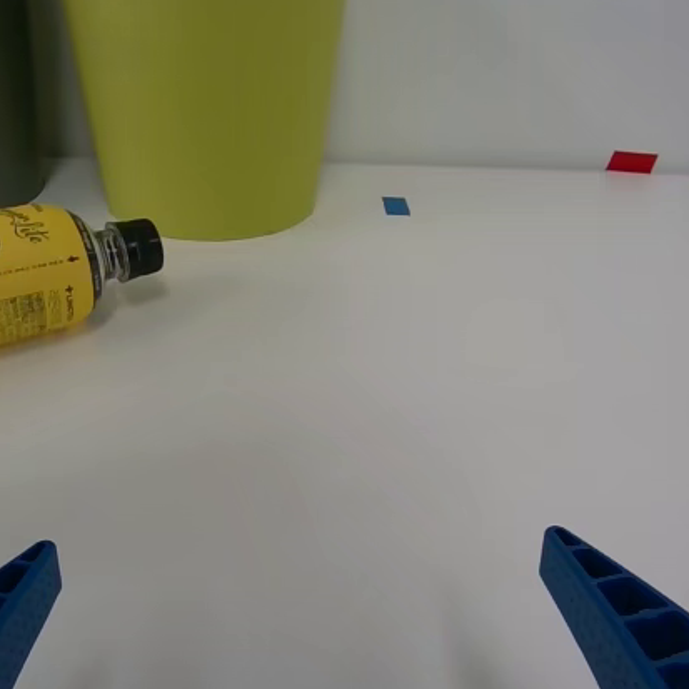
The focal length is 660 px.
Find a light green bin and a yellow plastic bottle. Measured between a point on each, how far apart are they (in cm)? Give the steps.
Light green bin: pixel (209, 24), depth ≈ 36.0 cm
Yellow plastic bottle: pixel (5, 282), depth ≈ 29.4 cm
Difference in the image plane ≈ 17.3 cm
Depth difference = 36.0 - 29.4 = 6.6 cm
Distance = sqrt(difference in the image plane^2 + depth difference^2) = sqrt(17.3^2 + 6.6^2) = 18.5 cm
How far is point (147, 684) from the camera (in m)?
0.19
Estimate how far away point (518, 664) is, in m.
0.20
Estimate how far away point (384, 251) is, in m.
0.44
